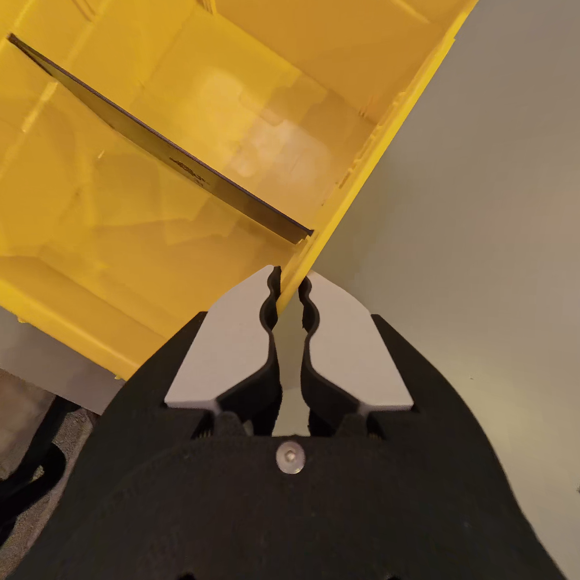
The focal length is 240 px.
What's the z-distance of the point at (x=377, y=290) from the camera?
Roughly 0.219 m
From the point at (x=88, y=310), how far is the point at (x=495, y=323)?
Roughly 0.342 m
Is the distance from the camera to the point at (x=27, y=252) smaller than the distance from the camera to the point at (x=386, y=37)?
Nope
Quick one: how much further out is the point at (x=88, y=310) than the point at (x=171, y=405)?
Roughly 0.127 m
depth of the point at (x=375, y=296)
Roughly 0.219 m
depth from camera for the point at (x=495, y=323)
Roughly 0.219 m
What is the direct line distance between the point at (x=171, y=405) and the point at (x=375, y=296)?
Roughly 0.192 m
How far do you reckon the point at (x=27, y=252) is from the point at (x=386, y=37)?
Roughly 0.307 m
